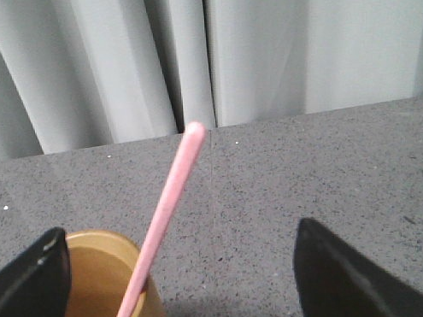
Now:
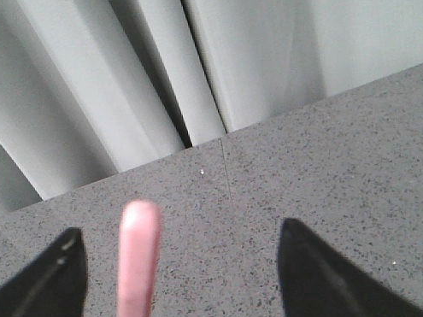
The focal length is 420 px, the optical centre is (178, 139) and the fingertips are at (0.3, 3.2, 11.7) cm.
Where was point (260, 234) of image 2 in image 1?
[230, 209]
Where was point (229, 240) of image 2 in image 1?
[204, 210]
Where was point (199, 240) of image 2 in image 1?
[180, 206]
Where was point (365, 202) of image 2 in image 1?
[317, 198]
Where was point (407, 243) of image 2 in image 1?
[342, 232]
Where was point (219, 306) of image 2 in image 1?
[188, 256]
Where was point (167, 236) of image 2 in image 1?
[153, 199]
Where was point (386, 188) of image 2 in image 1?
[336, 191]
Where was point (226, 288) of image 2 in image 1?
[196, 244]
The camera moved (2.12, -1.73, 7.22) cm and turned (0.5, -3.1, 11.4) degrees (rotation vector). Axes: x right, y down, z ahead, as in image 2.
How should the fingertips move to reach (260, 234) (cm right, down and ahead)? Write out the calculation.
In image 1: (230, 209)
Lens distortion: small
Corrected for the turn = (230, 209) rotated by (-0.5, 3.1, -11.4) degrees = (267, 199)
Disparity in y = 199 − 234 = -35 px
Pixels from centre = 199 − 139 = 60 px
Depth = (focal length × move down − pixels from centre × move ahead) ÷ disparity = (420 × (-1.73) − 60 × 7.22) ÷ (-35) = (-726.6 − 433.2) ÷ (-35) = -1159.8 ÷ (-35) = 33.1 cm
Right of the camera = (x − centre x) × depth ÷ focal length = (260 − 178) × 33.1 ÷ 420 = 6.5 cm
Down from the camera = (y − centre y) × depth ÷ focal length = (234 − 139) × 33.1 ÷ 420 = 7.5 cm
Offset = (right, down, depth) − fingertips = (6.5, 7.5, 33.1) − (0.3, 3.2, 11.7) = (6.2, 4.3, 21.4) cm
Is that point where the fingertips would close? no
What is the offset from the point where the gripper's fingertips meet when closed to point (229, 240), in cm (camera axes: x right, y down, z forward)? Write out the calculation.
In image 1: (204, 210)
Lens distortion: small
Corrected for the turn = (204, 210) rotated by (-0.5, 3.1, -11.4) degrees = (241, 205)
Disparity in y = 205 − 240 = -35 px
Pixels from centre = 205 − 139 = 66 px
Depth = (focal length × move down − pixels from centre × move ahead) ÷ disparity = (420 × (-1.73) − 66 × 7.22) ÷ (-35) = (-726.6 − 476.52) ÷ (-35) = -1203.12 ÷ (-35) = 34.4 cm
Right of the camera = (x − centre x) × depth ÷ focal length = (229 − 178) × 34.4 ÷ 420 = 4.2 cm
Down from the camera = (y − centre y) × depth ÷ focal length = (240 − 139) × 34.4 ÷ 420 = 8.3 cm
Offset = (right, down, depth) − fingertips = (4.2, 8.3, 34.4) − (0.3, 3.2, 11.7) = (3.9, 5.1, 22.7) cm
Is that point where the fingertips would close? no
